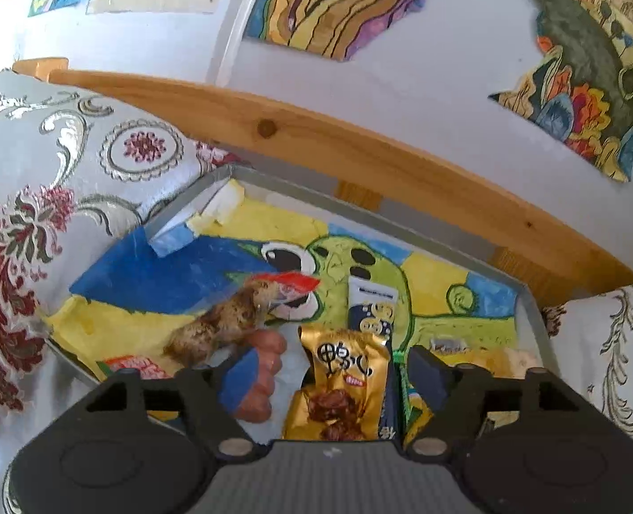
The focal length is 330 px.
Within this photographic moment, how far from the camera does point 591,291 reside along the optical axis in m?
0.300

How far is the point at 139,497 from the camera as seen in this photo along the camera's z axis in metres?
0.039

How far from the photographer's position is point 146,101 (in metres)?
0.307

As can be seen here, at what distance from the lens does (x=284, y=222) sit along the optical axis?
32.3 centimetres

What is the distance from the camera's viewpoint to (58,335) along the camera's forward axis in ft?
0.448

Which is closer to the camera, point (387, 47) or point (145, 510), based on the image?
point (145, 510)

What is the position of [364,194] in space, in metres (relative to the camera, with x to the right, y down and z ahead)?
(0.047, -0.062, 0.322)

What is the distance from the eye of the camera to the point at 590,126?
0.926ft

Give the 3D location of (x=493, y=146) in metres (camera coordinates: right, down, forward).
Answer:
(0.205, -0.132, 0.331)

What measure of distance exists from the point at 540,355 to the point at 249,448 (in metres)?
0.296

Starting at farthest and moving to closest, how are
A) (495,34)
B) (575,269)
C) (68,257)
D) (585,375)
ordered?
(575,269) > (495,34) > (585,375) > (68,257)

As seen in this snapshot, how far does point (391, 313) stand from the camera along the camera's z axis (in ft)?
0.837

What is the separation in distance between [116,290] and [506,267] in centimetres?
36.7

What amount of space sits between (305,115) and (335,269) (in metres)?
0.150

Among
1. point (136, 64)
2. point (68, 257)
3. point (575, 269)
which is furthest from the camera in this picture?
point (136, 64)

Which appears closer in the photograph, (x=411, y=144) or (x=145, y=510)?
(x=145, y=510)

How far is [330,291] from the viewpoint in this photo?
0.902 ft

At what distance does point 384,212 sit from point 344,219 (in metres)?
0.041

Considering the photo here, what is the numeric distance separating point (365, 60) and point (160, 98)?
23.0 centimetres

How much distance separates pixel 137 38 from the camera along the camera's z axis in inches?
13.26

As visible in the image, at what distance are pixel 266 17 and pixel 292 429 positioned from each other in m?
0.405

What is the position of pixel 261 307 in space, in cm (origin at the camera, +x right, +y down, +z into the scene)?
(-3.4, 3.1, 20.2)

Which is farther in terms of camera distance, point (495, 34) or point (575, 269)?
point (575, 269)
